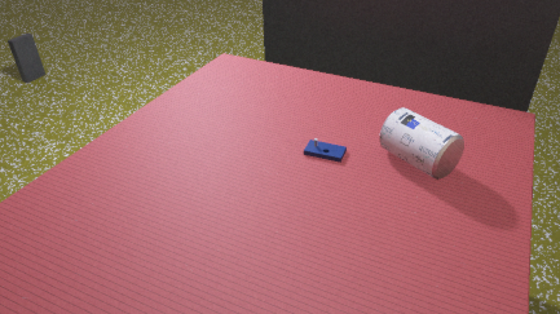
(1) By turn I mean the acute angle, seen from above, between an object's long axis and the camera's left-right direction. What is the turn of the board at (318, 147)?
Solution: Roughly 22 degrees
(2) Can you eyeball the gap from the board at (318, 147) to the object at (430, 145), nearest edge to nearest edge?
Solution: Roughly 0.055 m
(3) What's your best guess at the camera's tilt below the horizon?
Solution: Roughly 36 degrees
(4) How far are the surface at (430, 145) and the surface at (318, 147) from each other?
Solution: Roughly 0.178 m
